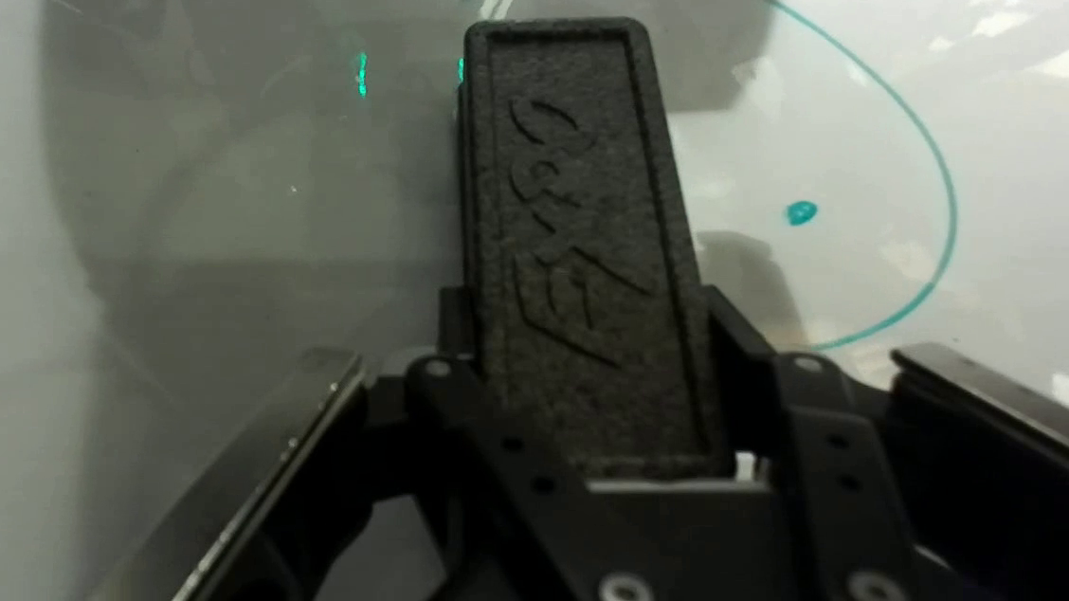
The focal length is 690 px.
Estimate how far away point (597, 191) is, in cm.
15.9
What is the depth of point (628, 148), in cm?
16.4
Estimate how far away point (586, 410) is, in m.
0.137
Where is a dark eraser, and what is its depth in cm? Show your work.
Position in the image: (582, 265)
Endpoints: (466, 271), (689, 233)
Apparent size = sqrt((689 - 466)^2 + (271 - 233)^2) = 226 px
Actual size ≈ 5.0 cm
Depth = focal length * actual size / apparent size = 690 * 5.0 / 226 = 15.3 cm
